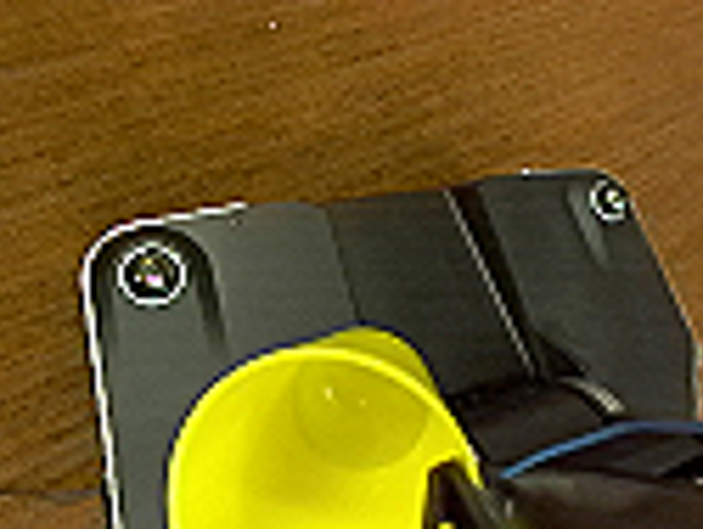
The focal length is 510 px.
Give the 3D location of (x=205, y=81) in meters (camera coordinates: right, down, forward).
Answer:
(-0.218, -0.275, 0.777)

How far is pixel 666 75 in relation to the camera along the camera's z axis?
0.980 meters

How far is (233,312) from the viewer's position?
0.463 m

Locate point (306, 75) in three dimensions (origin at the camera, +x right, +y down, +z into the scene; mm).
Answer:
(-71, -303, 823)

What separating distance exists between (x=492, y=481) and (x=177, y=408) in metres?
0.334

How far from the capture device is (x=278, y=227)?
0.516 metres

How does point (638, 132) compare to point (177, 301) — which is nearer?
point (177, 301)

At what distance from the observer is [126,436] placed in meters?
0.417

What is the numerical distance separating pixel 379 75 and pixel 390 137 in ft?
0.496

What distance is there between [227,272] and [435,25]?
2.136ft

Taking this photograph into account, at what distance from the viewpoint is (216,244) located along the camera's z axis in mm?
485

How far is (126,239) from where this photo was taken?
468 mm

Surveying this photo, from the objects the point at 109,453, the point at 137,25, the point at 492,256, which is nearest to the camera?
the point at 109,453

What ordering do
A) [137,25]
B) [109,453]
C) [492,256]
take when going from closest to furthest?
[109,453], [492,256], [137,25]

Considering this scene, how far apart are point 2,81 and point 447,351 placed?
0.695 metres

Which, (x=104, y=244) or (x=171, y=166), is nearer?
(x=104, y=244)

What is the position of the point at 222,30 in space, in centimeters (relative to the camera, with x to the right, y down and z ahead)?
(-21.1, -38.3, 84.8)

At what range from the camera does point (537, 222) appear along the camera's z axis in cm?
60.3

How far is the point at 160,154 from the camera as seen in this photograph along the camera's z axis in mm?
669

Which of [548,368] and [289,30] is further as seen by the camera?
[289,30]

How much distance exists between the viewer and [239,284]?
1.556 ft

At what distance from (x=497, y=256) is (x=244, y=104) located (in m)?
0.441

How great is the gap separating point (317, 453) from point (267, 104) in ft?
2.179
